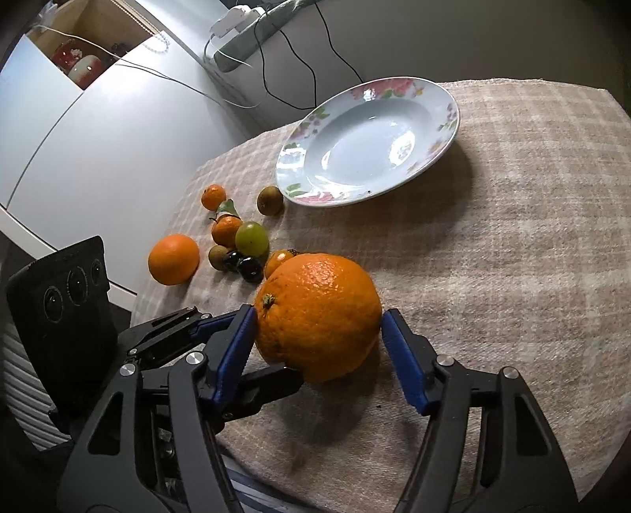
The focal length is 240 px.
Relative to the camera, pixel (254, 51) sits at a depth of 454 millimeters.
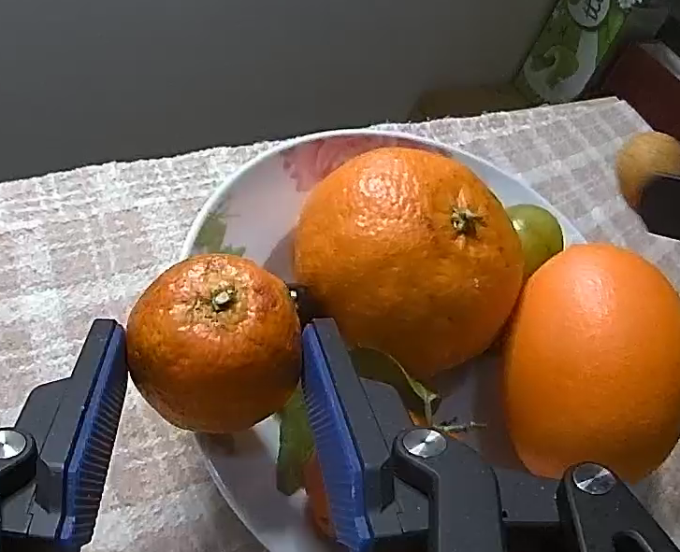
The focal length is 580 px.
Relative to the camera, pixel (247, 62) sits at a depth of 577 millimeters.
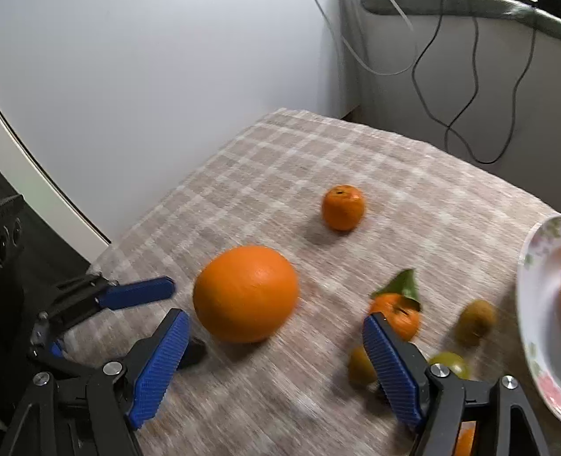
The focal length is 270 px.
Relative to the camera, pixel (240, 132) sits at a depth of 409 millimeters.
